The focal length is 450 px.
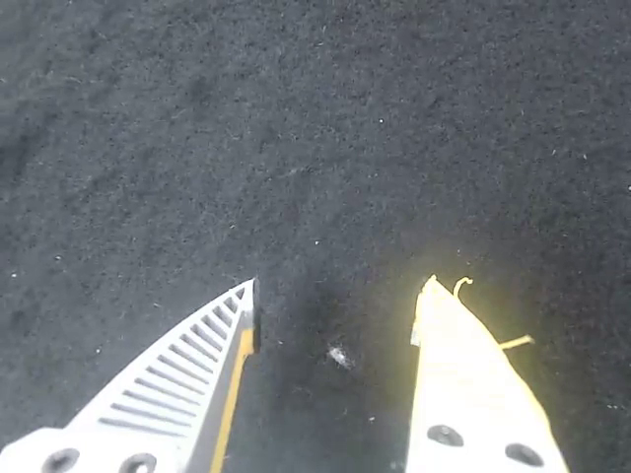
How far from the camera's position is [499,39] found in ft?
0.566

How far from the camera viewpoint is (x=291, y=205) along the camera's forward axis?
0.156 m

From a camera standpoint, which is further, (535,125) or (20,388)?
(535,125)

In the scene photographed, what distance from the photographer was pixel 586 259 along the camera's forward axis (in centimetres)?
15.2

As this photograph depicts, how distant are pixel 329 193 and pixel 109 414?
10.0 cm

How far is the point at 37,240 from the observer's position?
6.07 inches

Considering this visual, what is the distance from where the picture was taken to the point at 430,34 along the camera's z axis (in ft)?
0.567

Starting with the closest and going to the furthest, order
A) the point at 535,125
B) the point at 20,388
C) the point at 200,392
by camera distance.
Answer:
the point at 200,392 < the point at 20,388 < the point at 535,125

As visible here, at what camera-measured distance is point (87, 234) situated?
155 millimetres

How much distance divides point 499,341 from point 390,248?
45 mm

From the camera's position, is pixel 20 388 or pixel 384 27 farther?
pixel 384 27

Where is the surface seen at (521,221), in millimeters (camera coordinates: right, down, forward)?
(75, -3, 155)

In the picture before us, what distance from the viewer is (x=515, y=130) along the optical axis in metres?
0.163

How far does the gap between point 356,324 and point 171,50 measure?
0.121 m

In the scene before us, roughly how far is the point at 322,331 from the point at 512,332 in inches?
2.42

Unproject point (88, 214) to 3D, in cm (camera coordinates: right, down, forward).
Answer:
(-7.5, -0.5, 15.6)

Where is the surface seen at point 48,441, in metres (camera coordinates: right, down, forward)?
(-0.040, 0.033, 0.070)

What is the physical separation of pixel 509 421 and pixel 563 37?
0.520 ft

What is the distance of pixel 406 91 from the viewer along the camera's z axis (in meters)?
0.167

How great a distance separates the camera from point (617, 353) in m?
0.145

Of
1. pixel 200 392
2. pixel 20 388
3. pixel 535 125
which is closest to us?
pixel 200 392

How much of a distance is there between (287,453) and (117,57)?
15.1cm

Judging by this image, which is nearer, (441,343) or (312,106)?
(441,343)
